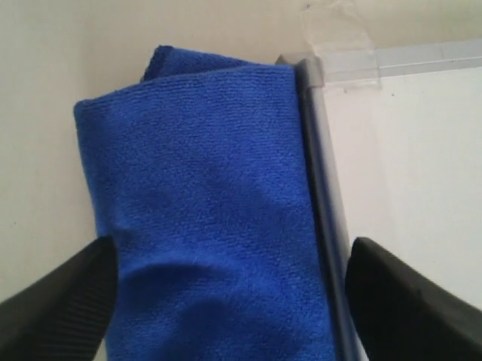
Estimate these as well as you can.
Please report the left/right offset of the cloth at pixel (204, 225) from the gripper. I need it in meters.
left by 0.011 meters
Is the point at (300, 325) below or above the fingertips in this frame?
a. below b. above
a
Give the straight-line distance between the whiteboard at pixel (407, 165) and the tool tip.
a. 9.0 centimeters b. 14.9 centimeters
a
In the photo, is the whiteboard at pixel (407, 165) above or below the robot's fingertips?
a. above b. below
a
